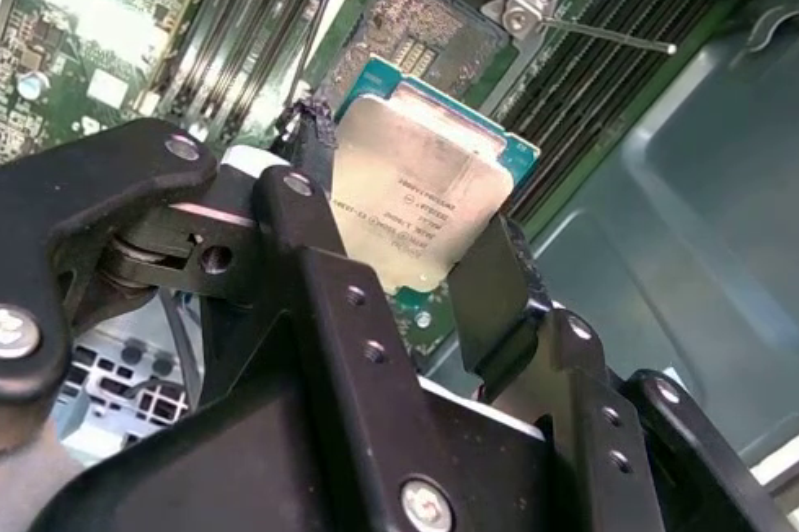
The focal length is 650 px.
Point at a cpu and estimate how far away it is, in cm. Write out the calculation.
Position in the image: (418, 186)
Opposite edges: (336, 144), (482, 230)
Span in the image = √((482 − 336)² + (230 − 144)²) = 169 px
Real span ≈ 4.2 cm
Depth = focal length × real span ÷ span in the image = 650 × 4.2 ÷ 169 = 16.2 cm
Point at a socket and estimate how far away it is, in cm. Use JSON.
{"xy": [434, 15], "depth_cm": 23.5}
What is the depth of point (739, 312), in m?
0.180
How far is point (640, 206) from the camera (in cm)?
23.9
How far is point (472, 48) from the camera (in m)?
0.241
